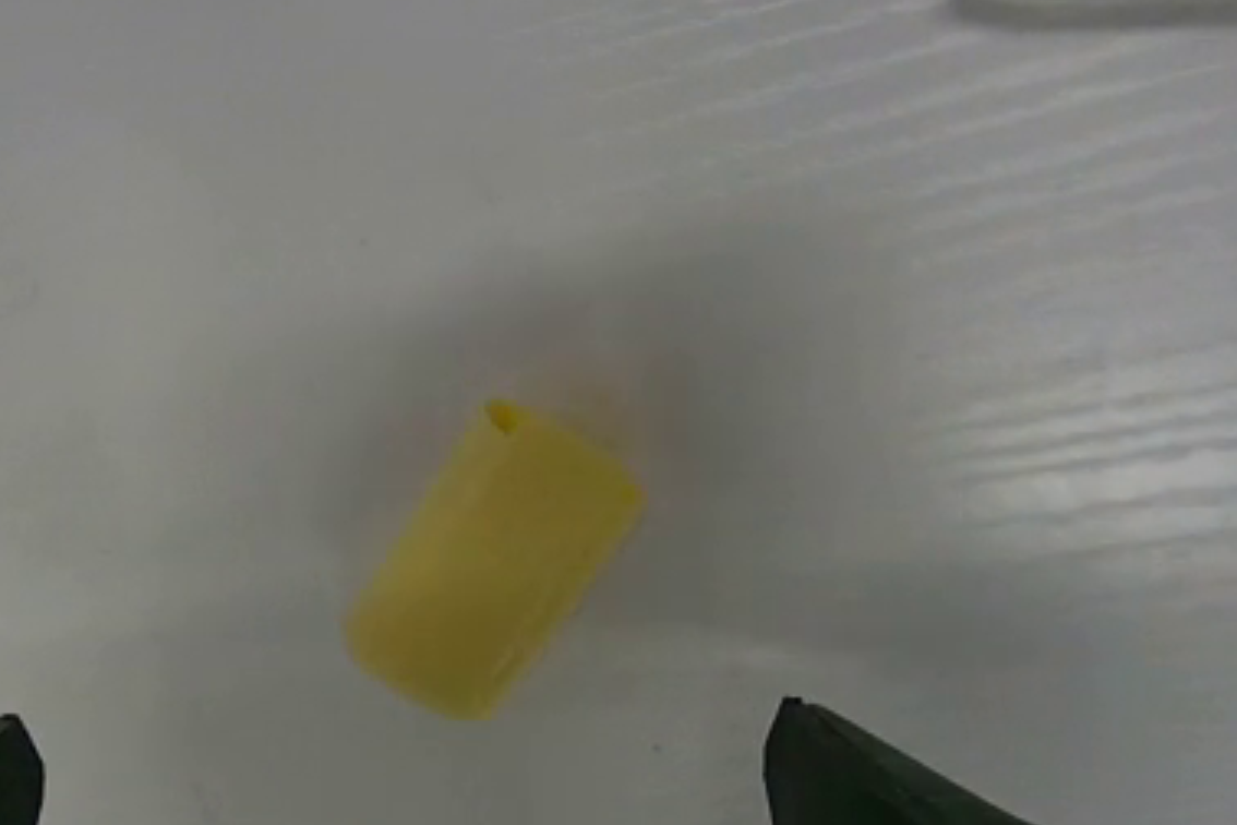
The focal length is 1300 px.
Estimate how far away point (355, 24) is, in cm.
15.6
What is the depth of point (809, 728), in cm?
13.6
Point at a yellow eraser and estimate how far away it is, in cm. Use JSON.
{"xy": [528, 505], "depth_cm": 16.5}
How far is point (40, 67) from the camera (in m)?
0.164
